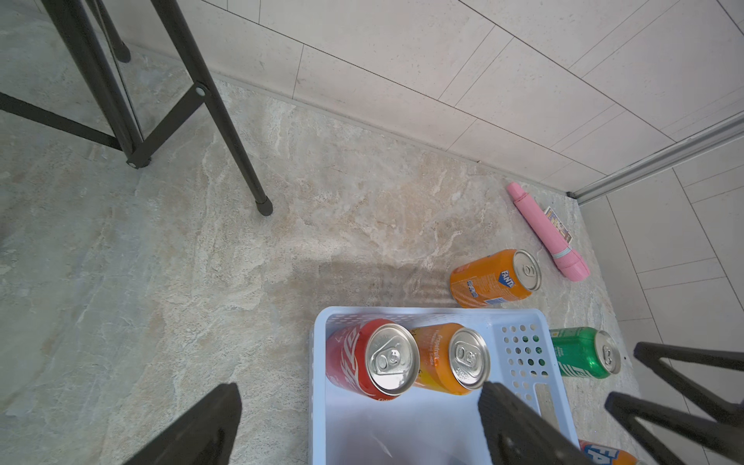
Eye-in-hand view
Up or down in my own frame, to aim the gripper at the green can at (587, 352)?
To aim directly at the green can at (587, 352), the end effector must shift, in its own frame, down.
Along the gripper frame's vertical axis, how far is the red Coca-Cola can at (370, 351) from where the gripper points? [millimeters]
The up/down offset of the red Coca-Cola can at (370, 351) from the tool axis, in the tool frame, is 83mm down.
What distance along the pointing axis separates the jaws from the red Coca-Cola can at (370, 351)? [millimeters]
92mm from the fingertips.
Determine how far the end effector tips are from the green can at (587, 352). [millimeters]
About 397mm from the green can at (587, 352).
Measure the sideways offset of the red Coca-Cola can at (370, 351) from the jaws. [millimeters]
8mm to the right to line up with the red Coca-Cola can at (370, 351).
